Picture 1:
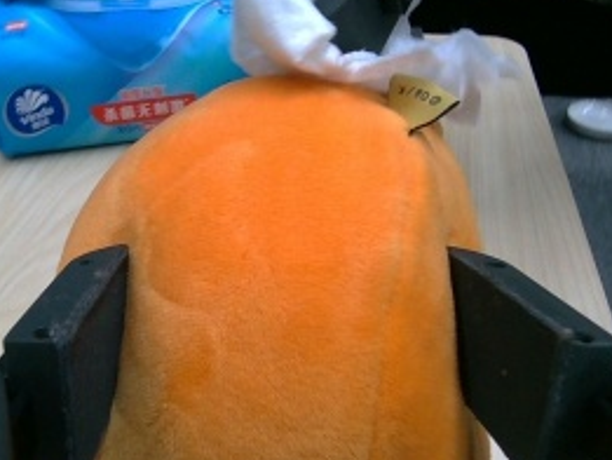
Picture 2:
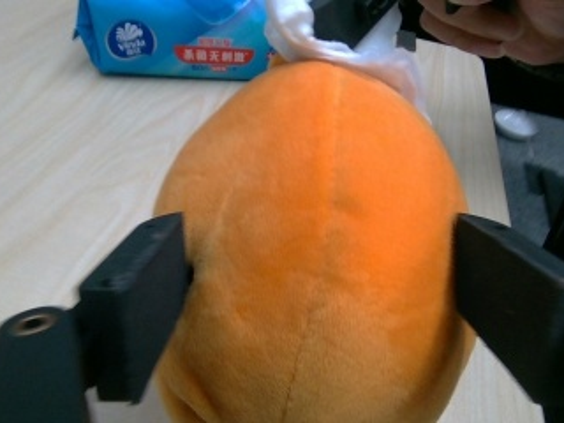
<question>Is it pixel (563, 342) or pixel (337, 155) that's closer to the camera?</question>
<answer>pixel (563, 342)</answer>
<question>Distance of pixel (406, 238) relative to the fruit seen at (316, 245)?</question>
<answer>21 millimetres</answer>
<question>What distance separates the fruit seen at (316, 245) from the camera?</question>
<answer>78 millimetres</answer>
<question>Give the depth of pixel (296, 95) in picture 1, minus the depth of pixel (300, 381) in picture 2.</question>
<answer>31 millimetres</answer>
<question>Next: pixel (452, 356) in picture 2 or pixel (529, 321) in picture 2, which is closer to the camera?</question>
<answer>pixel (529, 321) in picture 2</answer>
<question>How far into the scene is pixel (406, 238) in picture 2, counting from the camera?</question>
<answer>84 millimetres</answer>
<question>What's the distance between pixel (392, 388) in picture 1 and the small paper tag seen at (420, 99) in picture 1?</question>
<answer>65 millimetres</answer>
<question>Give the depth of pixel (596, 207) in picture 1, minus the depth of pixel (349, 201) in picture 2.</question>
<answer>1191 millimetres</answer>
